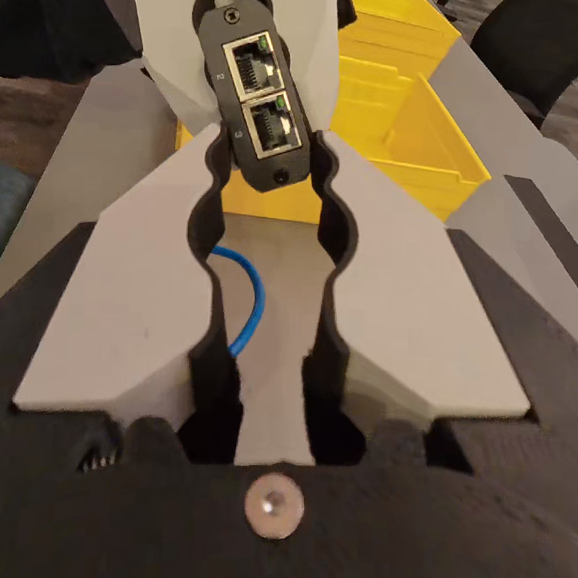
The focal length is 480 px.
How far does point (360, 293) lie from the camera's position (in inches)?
3.24

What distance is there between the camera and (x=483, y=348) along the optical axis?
76 millimetres

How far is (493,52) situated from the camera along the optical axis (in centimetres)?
132.3

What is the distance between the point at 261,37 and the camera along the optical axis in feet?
0.409

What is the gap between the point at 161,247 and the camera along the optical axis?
88mm

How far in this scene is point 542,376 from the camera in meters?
0.073

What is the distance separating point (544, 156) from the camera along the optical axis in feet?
2.485

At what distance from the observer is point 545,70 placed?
114.7 cm

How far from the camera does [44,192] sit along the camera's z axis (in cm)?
41.5
